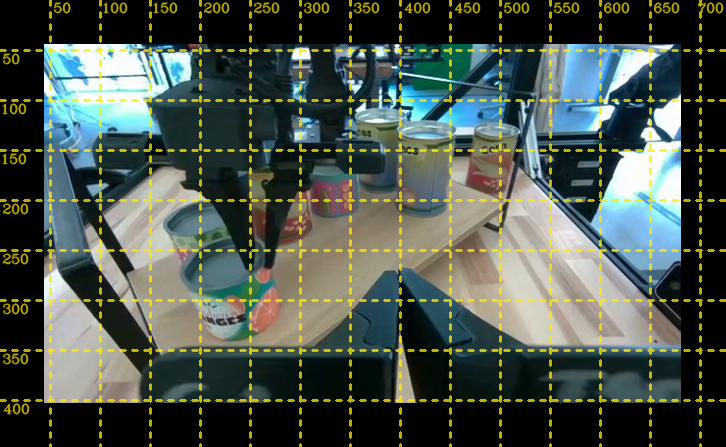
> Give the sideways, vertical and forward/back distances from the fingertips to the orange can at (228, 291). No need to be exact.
Along the gripper's own axes, the orange can at (228, 291) is offset from the fingertips by 0.11 meters left, 0.07 meters down and 0.10 meters forward.
